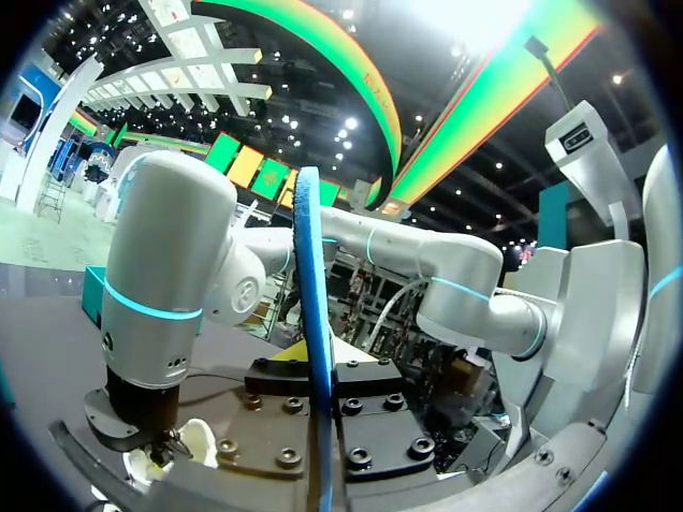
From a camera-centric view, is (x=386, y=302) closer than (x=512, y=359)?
No

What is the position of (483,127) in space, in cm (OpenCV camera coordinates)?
(256.9, -229.3, 299.3)

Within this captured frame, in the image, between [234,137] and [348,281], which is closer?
[348,281]

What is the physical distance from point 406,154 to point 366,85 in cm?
231.2

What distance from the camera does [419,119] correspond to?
13.717 ft

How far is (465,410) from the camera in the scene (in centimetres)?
186.9

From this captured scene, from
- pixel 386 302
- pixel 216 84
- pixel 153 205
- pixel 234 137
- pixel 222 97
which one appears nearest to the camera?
pixel 153 205

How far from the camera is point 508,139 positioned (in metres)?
3.260

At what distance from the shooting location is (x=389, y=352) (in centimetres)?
237.8

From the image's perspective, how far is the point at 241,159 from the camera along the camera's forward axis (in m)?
6.139

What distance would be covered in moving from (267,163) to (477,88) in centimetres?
604.2

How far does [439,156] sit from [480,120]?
1427 millimetres

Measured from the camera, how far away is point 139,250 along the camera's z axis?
0.341 feet

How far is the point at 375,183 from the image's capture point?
6634mm

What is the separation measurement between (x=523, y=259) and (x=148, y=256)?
324.38 inches

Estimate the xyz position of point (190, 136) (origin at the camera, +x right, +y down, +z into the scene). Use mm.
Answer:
(-5124, -4104, 5726)

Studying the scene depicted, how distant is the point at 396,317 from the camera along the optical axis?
2.349 meters

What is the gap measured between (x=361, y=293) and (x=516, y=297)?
6.613ft

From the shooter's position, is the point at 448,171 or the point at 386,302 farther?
the point at 448,171

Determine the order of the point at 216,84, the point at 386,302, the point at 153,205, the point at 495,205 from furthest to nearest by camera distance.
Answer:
the point at 495,205
the point at 216,84
the point at 386,302
the point at 153,205

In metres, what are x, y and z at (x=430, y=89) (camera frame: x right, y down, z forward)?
(1.754, -3.224, 3.297)

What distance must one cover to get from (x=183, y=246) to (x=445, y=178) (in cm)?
622.6

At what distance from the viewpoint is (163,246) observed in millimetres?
114
